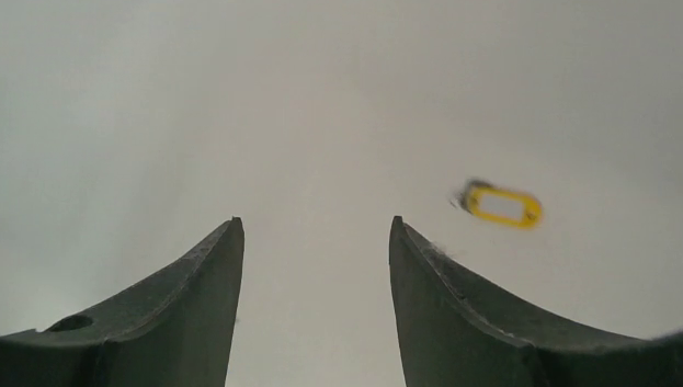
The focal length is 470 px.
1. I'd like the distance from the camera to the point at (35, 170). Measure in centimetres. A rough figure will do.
about 46 cm
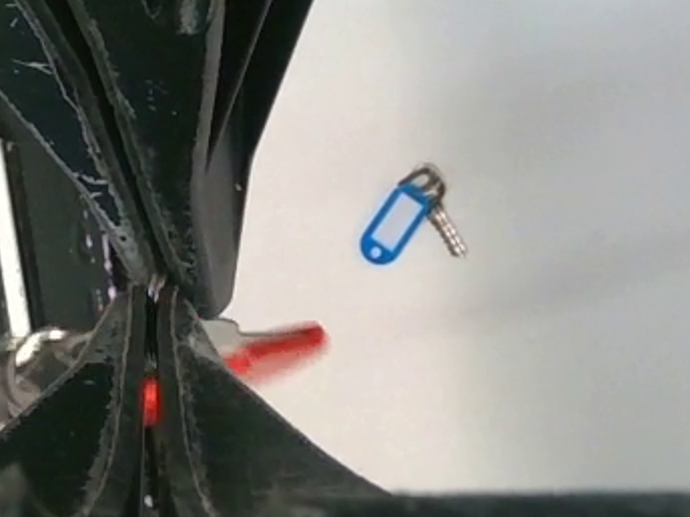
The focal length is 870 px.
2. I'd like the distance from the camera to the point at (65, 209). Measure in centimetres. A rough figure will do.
about 45 cm
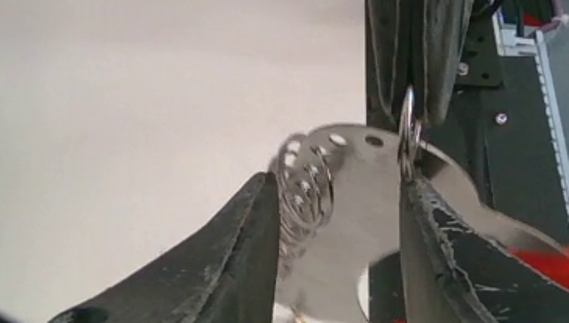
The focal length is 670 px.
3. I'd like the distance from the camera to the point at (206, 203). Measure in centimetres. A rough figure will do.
about 50 cm
